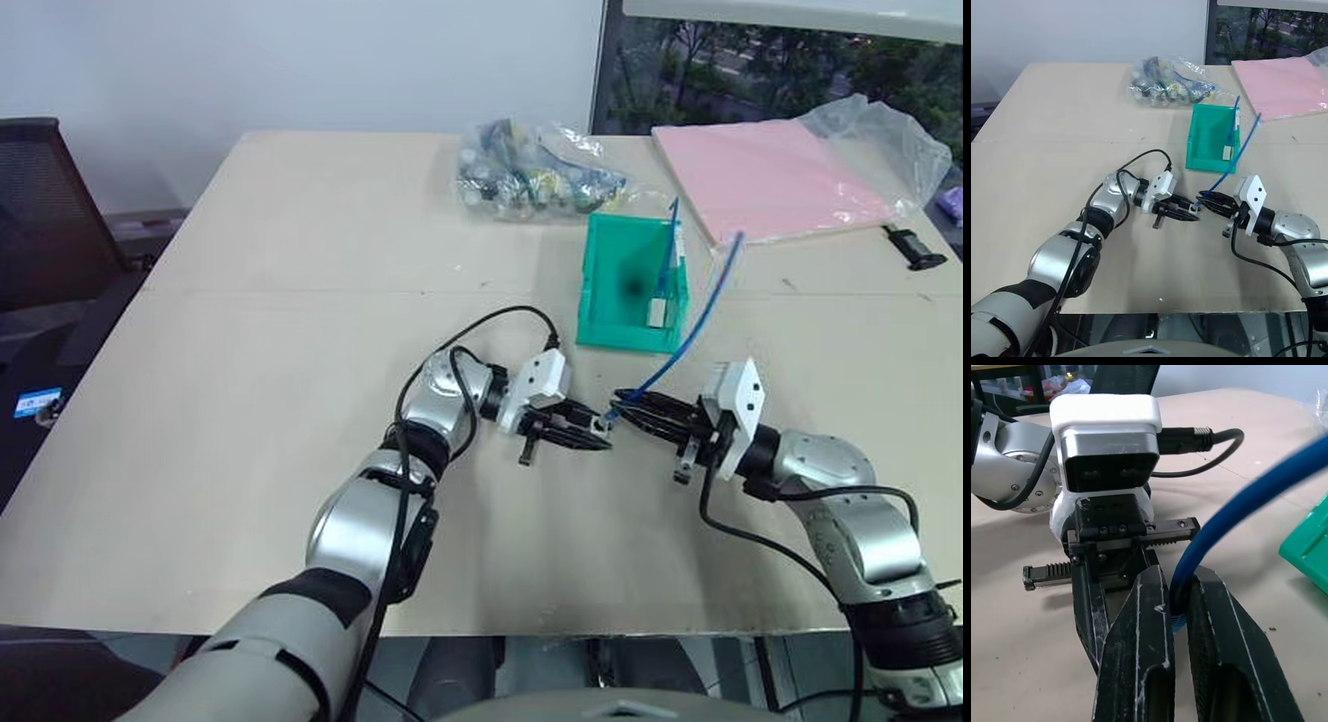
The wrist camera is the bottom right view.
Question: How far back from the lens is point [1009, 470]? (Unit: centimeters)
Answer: 19.7 cm

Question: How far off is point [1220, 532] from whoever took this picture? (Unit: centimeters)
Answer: 6.8 cm

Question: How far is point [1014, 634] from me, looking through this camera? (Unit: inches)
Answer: 6.4 in

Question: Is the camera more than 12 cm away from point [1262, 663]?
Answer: no

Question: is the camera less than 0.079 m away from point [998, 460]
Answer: no

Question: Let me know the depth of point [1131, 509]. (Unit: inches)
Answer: 6.3 in

